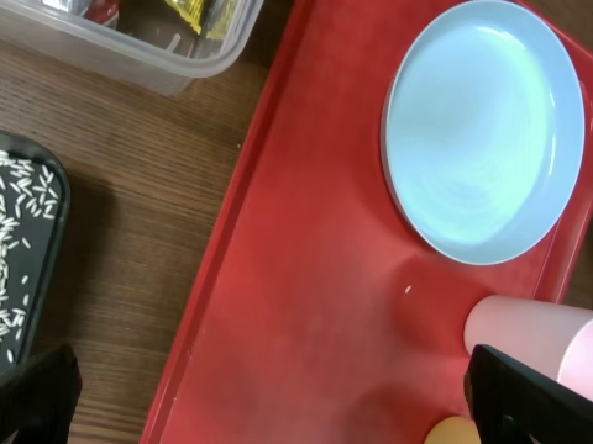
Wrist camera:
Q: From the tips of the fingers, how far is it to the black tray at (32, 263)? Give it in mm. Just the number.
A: 173
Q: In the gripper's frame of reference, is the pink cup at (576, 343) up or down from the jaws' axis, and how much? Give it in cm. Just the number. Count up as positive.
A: -9.9
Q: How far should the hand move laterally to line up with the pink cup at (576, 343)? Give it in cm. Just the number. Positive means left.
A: -18.1
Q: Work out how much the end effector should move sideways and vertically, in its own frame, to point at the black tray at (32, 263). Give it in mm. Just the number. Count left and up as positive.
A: (129, -40)
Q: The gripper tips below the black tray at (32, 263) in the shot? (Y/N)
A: Y
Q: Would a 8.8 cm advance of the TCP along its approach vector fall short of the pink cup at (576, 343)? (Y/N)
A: Y
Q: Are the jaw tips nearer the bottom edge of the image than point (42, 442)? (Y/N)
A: N
